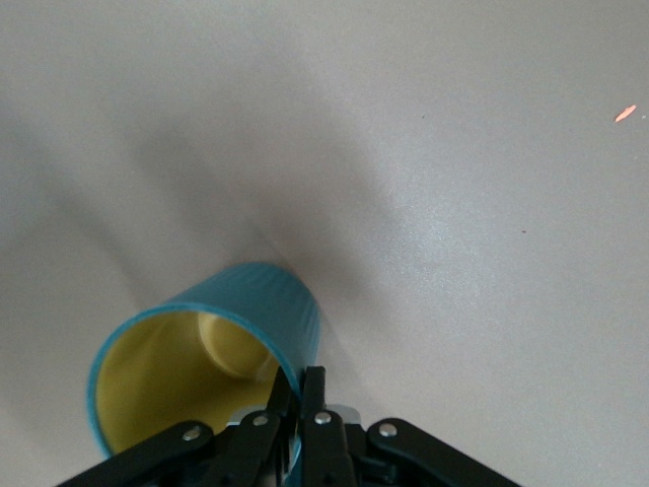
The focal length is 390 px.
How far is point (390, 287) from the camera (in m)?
0.219
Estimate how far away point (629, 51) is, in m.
0.193
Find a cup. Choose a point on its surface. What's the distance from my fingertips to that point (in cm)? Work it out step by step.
Where the fingertips would meet: pixel (301, 388), depth ~ 16.4 cm
Cup: pixel (199, 357), depth ~ 21.3 cm
Forward = object depth - fingertip depth = 21.3 - 16.4 = 4.9 cm
Right of the fingertips ~ -5.9 cm
Down from the fingertips ~ 0.2 cm
Total distance = sqrt(forward**2 + right**2 + down**2) = sqrt(4.9**2 + (-5.9)**2 + 0.2**2) = 7.7 cm
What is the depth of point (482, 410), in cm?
22.6
